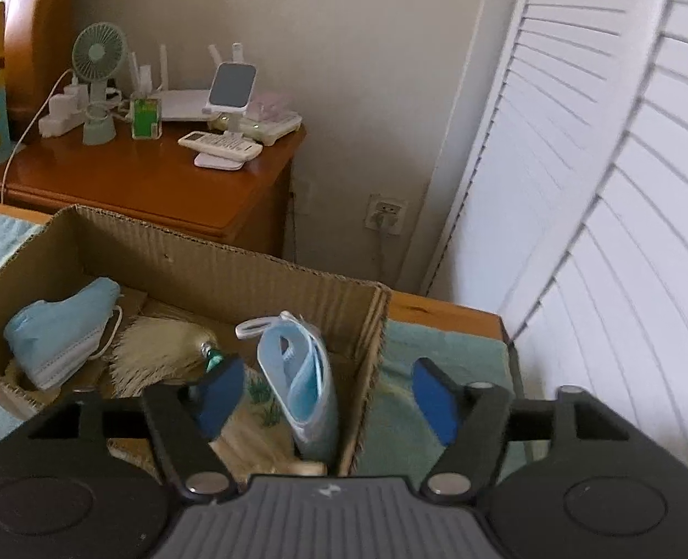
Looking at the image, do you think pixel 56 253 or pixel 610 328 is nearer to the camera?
pixel 610 328

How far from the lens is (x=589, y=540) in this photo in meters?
0.04

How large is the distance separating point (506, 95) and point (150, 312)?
0.61 m

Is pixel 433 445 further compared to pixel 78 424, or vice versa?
pixel 433 445

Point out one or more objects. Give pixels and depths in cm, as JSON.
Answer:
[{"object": "remote", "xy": [221, 146], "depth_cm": 56.5}, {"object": "small green fan", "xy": [98, 75], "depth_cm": 52.8}, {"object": "blue face mask", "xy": [303, 388], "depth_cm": 18.4}, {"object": "cardboard box", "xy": [234, 262], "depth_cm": 23.7}, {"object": "cream tassel", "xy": [163, 350], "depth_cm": 23.9}, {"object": "router", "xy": [182, 105], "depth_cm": 66.0}]

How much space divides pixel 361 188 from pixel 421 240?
178 mm

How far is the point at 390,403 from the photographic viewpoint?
0.25m

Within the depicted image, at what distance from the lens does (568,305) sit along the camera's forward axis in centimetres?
26.0

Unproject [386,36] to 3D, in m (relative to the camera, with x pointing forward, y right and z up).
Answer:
(0.655, 0.082, 0.445)

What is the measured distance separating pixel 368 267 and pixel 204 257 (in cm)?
76.6

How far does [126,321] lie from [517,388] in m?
0.29

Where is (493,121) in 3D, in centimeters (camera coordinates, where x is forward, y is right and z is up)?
(65.3, 26.6, 27.7)

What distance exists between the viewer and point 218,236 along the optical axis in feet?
1.53

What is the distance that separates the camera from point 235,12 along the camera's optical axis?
25.49 inches

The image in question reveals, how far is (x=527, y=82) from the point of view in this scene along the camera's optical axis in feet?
1.63

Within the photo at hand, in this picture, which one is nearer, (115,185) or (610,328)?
(610,328)

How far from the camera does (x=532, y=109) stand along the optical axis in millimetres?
468

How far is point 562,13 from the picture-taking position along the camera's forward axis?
1.239 feet
